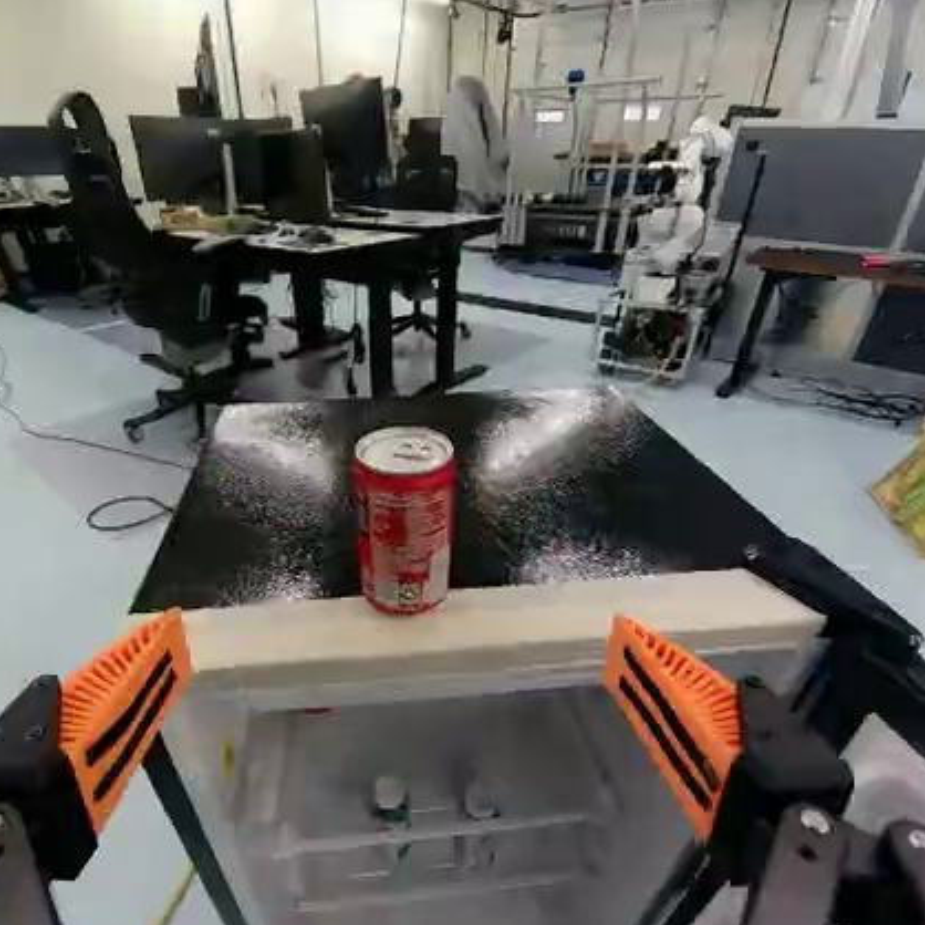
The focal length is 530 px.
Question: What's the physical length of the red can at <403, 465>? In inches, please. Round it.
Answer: Roughly 4 inches at its longest.

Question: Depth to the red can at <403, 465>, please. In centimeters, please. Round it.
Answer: Maybe 27 centimeters.

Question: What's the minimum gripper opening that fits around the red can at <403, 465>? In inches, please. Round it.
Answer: Maybe 2 inches.

